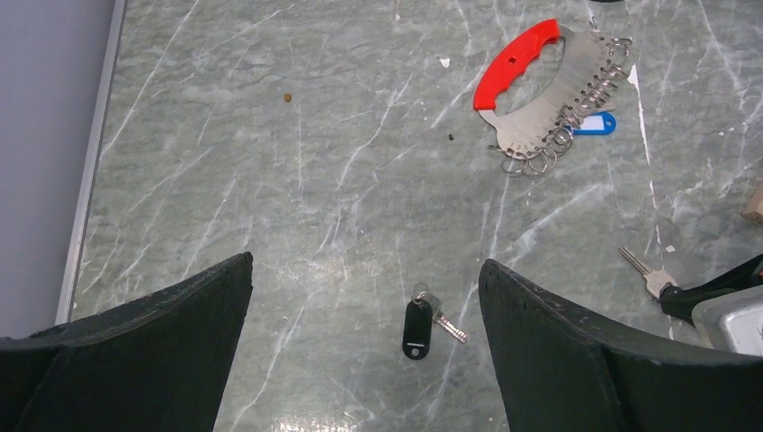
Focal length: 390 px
**Suppose two grippers wait at opposite side edges of the image. Which one, left or right, has the shorter reach to the bare silver key at <658, 279>?**
right

**Would the red handle appear on the left or right if this photo were shown mirrored?**
left

**If you slide a card upward over the picture from the bottom, which of the bare silver key at <658, 279> or the red handle disappears later?**
the red handle

**In a photo editor, should I drag the red handle left or right to bring it horizontally closer to the bare silver key at <658, 279>?**
right

**Working up from the photo's lower edge, would the bare silver key at <658, 279> be met sooner than the red handle?**
yes

